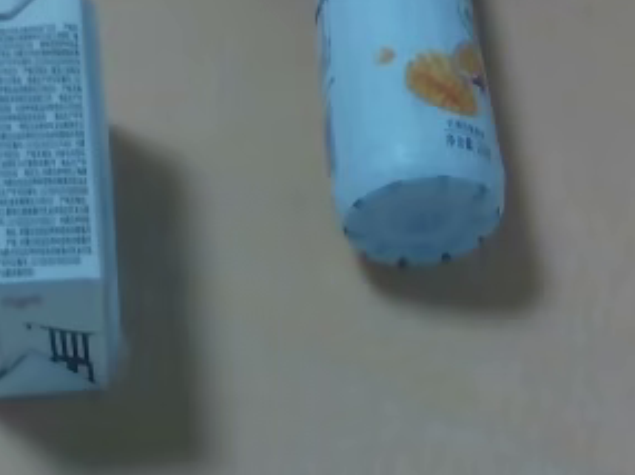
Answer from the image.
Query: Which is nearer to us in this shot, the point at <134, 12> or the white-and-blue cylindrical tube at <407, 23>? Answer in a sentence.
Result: The nearer to the camera, of the point at <134, 12> and the white-and-blue cylindrical tube at <407, 23>, is the white-and-blue cylindrical tube at <407, 23>.
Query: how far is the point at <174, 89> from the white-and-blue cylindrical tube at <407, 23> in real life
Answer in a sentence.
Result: As the crow flies, the white-and-blue cylindrical tube at <407, 23> to the point at <174, 89> is 8.9 centimeters.
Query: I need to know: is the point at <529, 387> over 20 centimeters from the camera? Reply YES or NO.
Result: YES
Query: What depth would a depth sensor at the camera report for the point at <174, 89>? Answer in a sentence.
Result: The depth of the point at <174, 89> is 45.7 centimeters.
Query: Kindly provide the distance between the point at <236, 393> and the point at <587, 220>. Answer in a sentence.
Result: The point at <236, 393> and the point at <587, 220> are 13.1 centimeters apart.
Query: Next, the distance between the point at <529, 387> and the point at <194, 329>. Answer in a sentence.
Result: The point at <529, 387> and the point at <194, 329> sit about 10.1 centimeters from each other.
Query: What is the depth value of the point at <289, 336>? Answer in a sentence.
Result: The point at <289, 336> appears at a camera distance of 40.6 centimeters.
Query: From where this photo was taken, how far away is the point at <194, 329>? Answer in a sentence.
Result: The point at <194, 329> has a depth from the camera of 40.4 centimeters.
